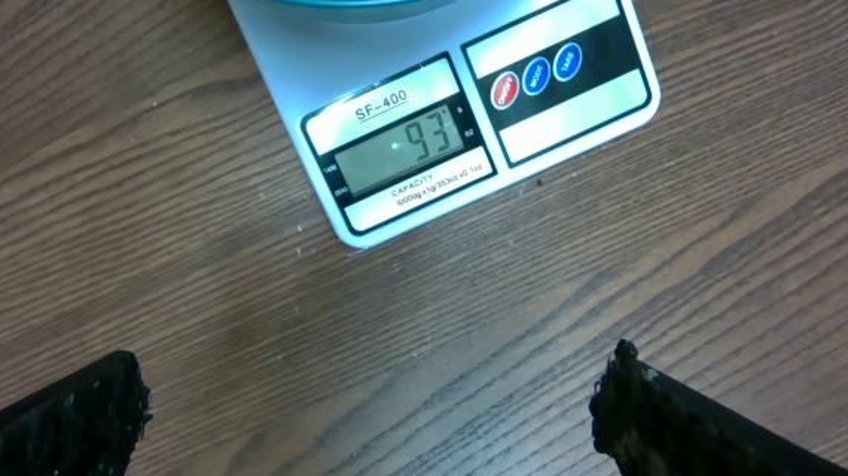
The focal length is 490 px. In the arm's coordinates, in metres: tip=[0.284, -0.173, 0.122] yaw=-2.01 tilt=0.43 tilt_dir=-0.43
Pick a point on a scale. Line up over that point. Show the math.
Scale: pixel (558, 106)
Going straight down, the gripper lands at: (380, 274)
Offset right in the picture ≈ 0.075 m
Offset up in the picture ≈ 0.075 m
Picture right, in the arm's axes = (cos(yaw), sin(yaw)) = (cos(-2.01), sin(-2.01)) = (-0.425, -0.905)
Picture up, in the arm's axes = (-sin(yaw), cos(yaw)) = (0.905, -0.425)
Move = offset right × picture right + offset up × picture up = 0.075 × (-0.425, -0.905) + 0.075 × (0.905, -0.425) = (0.036, -0.100) m
Target = tip + move = (0.284, -0.173) + (0.036, -0.100) = (0.320, -0.273) m
Length of the move = √(0.036² + (-0.100)²) = 0.106 m
Lined up before moving (within 0.02 m)? 0.106 ≥ 0.02, so no
